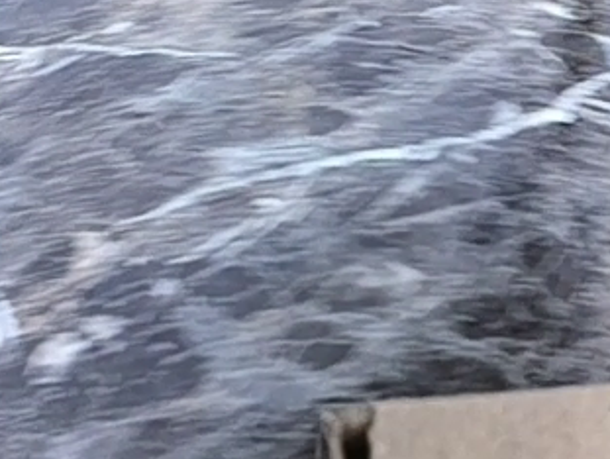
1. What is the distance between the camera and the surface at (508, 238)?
178mm
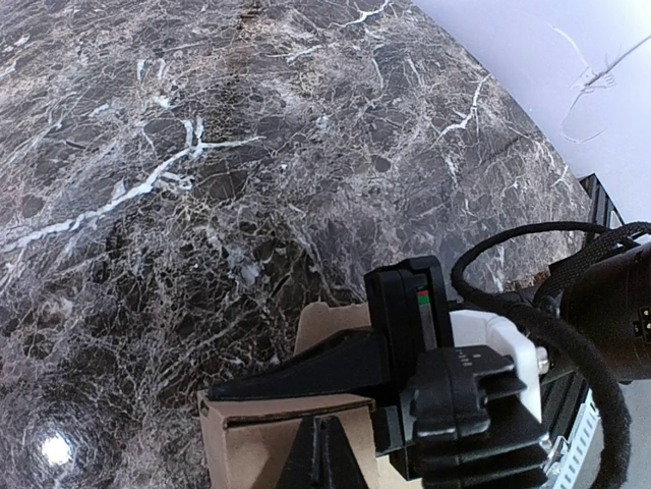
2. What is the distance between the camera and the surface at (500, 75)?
426mm
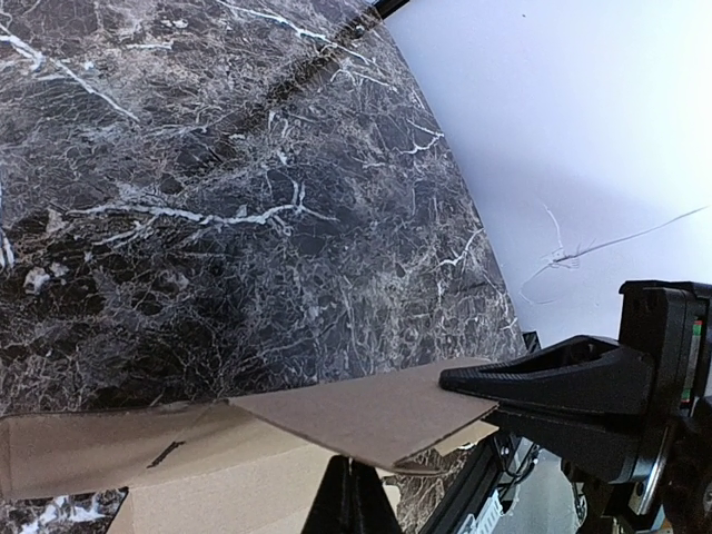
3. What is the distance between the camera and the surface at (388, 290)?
379mm
